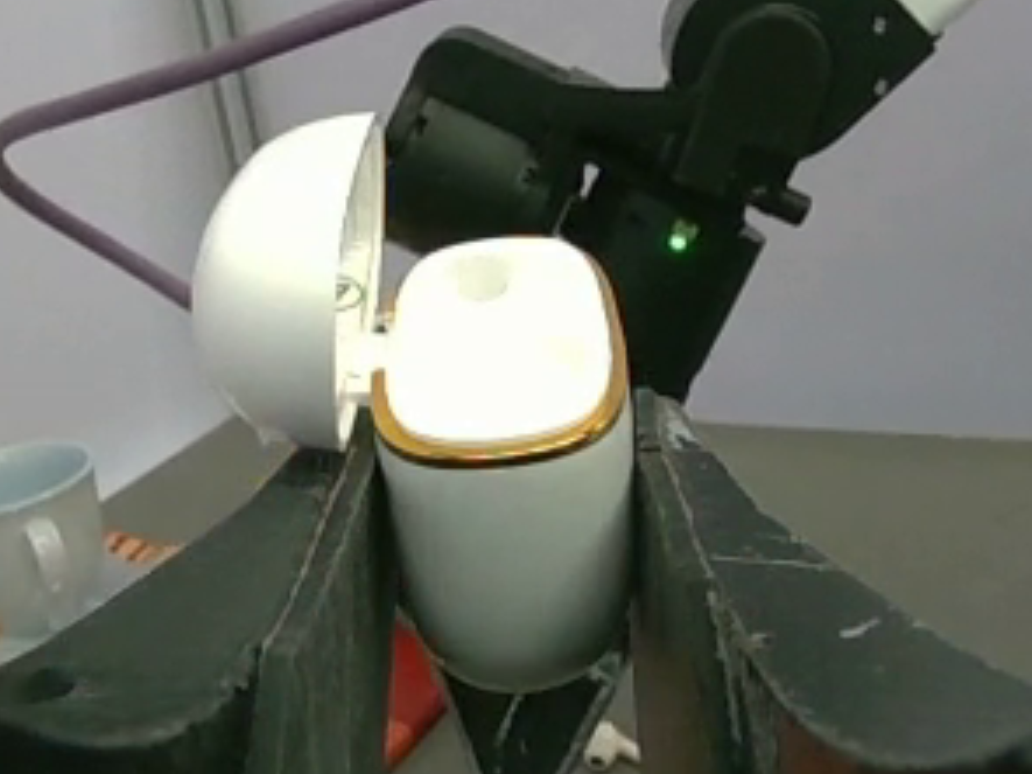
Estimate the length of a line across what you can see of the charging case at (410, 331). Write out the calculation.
Actual span ~ 5.6 cm
Edges: (264, 152), (624, 594)
Apparent span = sqrt((624 - 264)**2 + (594 - 152)**2) = 570 px
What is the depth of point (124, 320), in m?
0.950
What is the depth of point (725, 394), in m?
0.915
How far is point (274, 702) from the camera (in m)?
0.073
